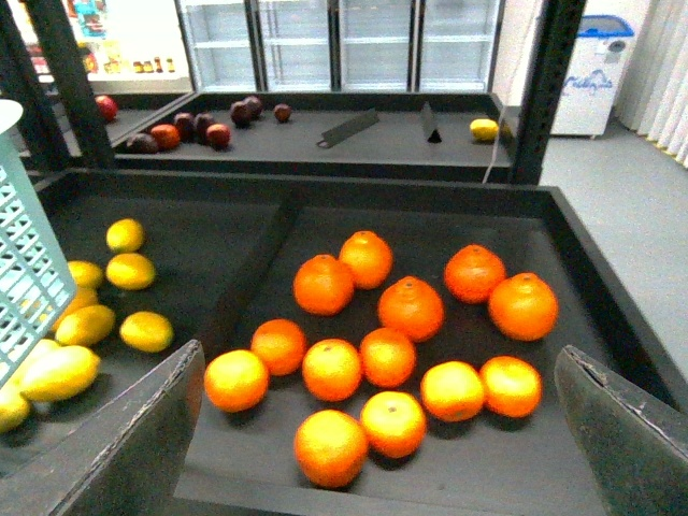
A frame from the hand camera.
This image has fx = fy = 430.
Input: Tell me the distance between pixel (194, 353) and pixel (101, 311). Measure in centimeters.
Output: About 67.3 cm
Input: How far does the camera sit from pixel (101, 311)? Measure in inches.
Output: About 26.3 in
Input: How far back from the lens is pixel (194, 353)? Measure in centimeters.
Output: About 9.3 cm
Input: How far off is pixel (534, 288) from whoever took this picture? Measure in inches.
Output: About 24.5 in
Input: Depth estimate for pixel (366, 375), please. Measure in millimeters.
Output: About 580 mm
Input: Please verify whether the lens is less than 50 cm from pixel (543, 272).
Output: No
